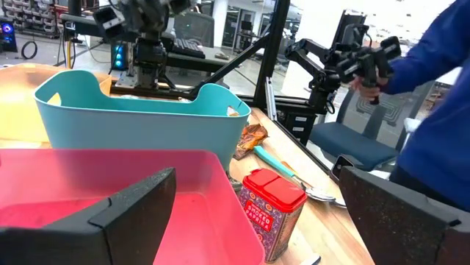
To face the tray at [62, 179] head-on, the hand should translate 22 centimeters to the left and 9 centimeters down.
